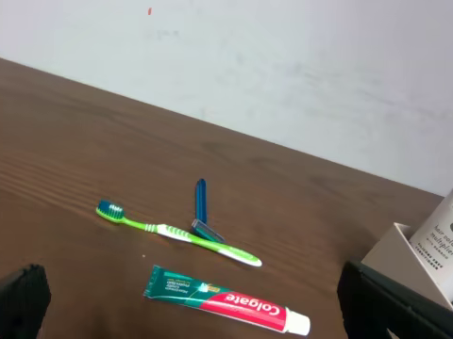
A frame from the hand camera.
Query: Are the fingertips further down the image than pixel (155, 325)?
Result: No
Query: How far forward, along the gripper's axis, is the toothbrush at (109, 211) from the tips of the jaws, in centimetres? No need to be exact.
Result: ~20 centimetres
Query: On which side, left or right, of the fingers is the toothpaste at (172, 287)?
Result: Left
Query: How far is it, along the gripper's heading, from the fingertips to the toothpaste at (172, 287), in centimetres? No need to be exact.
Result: ~12 centimetres
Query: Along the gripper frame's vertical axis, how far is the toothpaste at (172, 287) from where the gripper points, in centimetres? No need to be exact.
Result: 14 centimetres down
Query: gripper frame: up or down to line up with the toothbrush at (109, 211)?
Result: Down
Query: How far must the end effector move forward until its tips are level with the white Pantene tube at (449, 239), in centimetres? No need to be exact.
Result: ~12 centimetres
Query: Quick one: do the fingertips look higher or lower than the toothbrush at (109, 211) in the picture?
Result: Lower
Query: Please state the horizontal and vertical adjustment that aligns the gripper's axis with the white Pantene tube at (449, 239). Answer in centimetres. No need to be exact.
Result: 21 centimetres right, then 9 centimetres down
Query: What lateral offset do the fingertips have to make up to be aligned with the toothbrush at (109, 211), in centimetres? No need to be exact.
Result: 8 centimetres left
